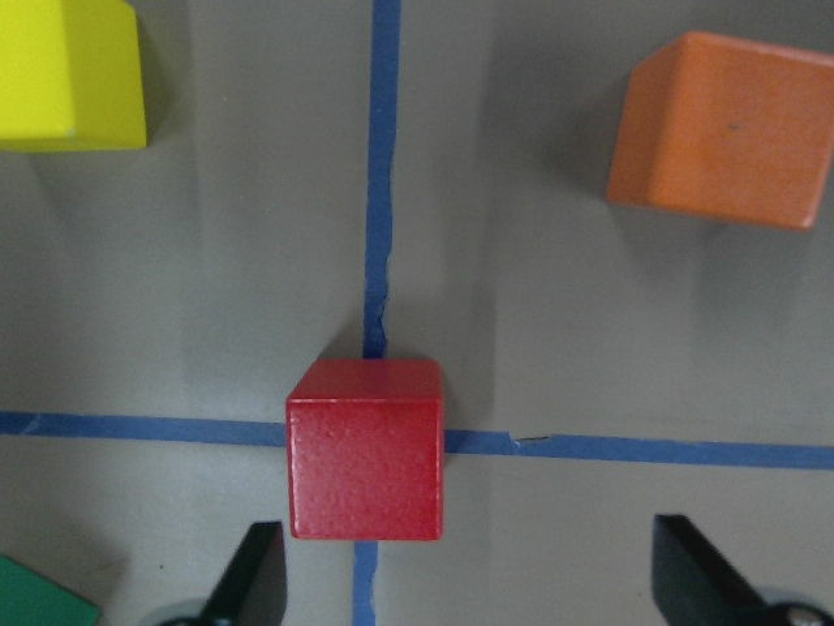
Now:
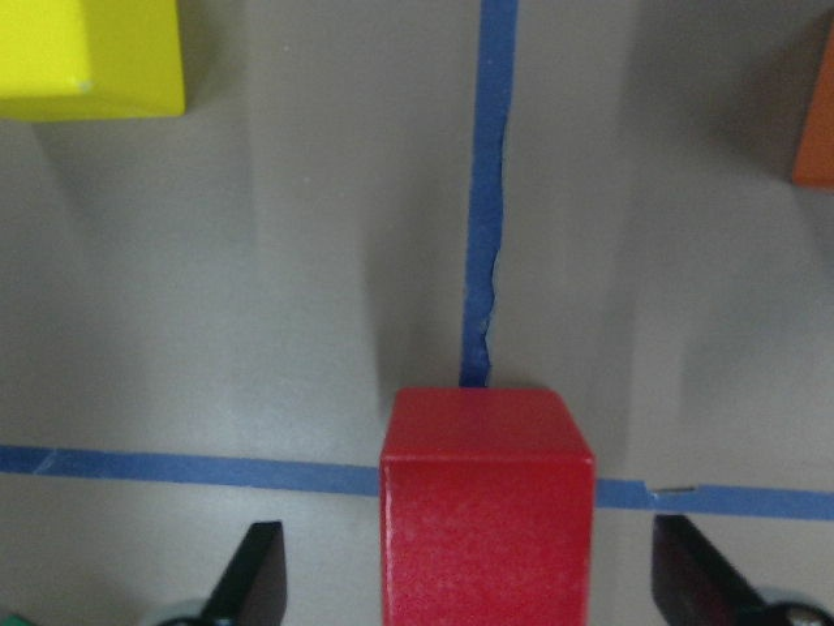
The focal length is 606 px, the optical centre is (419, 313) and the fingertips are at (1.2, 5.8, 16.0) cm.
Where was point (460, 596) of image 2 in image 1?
[347, 503]
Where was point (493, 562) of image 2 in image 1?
[371, 477]
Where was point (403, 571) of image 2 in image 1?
[304, 485]
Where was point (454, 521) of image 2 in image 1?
[341, 446]
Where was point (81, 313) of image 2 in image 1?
[62, 303]
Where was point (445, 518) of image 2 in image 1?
[335, 445]
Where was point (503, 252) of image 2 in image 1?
[393, 253]
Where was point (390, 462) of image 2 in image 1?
[293, 403]
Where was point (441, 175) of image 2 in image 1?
[344, 195]
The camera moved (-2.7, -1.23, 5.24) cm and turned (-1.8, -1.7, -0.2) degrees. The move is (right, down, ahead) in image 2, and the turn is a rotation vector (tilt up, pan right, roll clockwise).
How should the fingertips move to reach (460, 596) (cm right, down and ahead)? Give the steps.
Match in image 1: (347, 503)
Lens distortion: small
With the camera's turn undone = (347, 503) rotated by (1.8, 1.7, 0.2) degrees = (365, 482)
Parallax in y = 482 - 596 = -114 px
Pixels from centre = 482 - 313 = 169 px
Depth = (focal length × move down - pixels from centre × move ahead) / parallax = (606 × (-1.23) - 169 × 5.24) / (-114) = (-745.38 - 885.56) / (-114) = -1630.94 / (-114) = 14.3 cm
Right of the camera = (x - centre x) × depth / focal length = (460 - 419) × 14.3 / 606 = 1.0 cm
Down from the camera = (y - centre y) × depth / focal length = (596 - 313) × 14.3 / 606 = 6.7 cm
From the fingertips = (right, down, depth) - fingertips = (1.0, 6.7, 14.3) - (1.2, 5.8, 16.0) = (-0.2, 0.9, -1.7) cm
Would closing now pinch that exact spot? yes
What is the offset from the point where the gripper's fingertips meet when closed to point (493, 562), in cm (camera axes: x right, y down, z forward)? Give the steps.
Match in image 1: (371, 477)
Lens distortion: small
With the camera's turn undone = (371, 477) rotated by (1.8, 1.7, 0.2) degrees = (389, 456)
Parallax in y = 456 - 562 = -106 px
Pixels from centre = 456 - 313 = 143 px
Depth = (focal length × move down - pixels from centre × move ahead) / parallax = (606 × (-1.23) - 143 × 5.24) / (-106) = (-745.38 - 749.32) / (-106) = -1494.7 / (-106) = 14.1 cm
Right of the camera = (x - centre x) × depth / focal length = (493 - 419) × 14.1 / 606 = 1.7 cm
Down from the camera = (y - centre y) × depth / focal length = (562 - 313) × 14.1 / 606 = 5.8 cm
From the fingertips = (right, down, depth) - fingertips = (1.7, 5.8, 14.1) - (1.2, 5.8, 16.0) = (0.5, 0.0, -1.9) cm
Would closing now pinch that exact spot? yes
